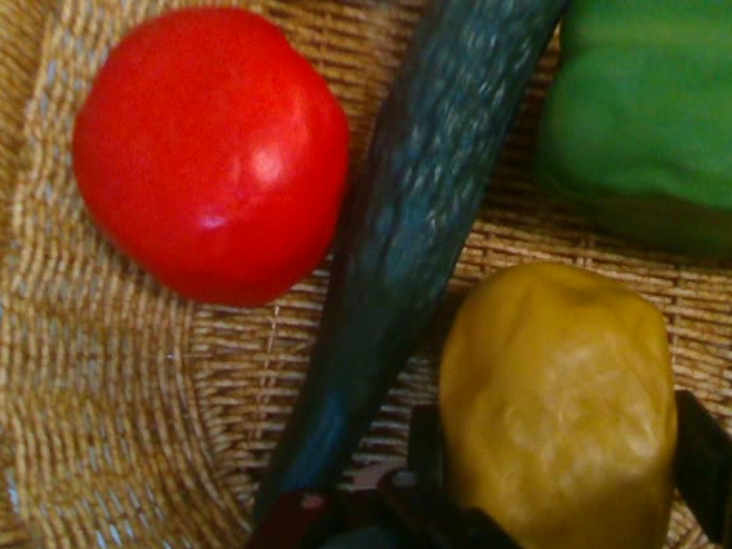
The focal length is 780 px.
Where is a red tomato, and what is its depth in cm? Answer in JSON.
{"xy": [211, 154], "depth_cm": 18.7}
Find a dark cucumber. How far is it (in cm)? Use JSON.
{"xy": [406, 231], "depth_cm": 18.9}
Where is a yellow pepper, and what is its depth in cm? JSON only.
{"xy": [560, 402], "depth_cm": 15.7}
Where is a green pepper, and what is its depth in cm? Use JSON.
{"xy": [692, 116], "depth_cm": 17.1}
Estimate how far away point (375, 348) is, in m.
0.20
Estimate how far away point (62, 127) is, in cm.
22.9
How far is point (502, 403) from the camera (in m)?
0.16
